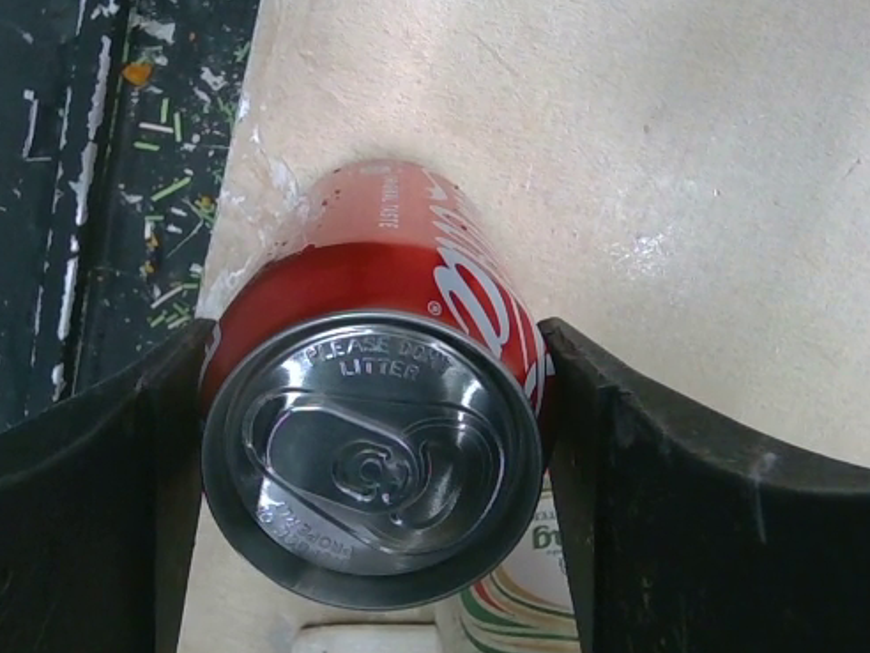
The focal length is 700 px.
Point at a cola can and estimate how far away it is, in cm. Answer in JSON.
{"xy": [377, 370], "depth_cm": 10.4}
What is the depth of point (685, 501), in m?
0.073
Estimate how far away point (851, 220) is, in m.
0.214
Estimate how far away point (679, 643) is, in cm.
7.7
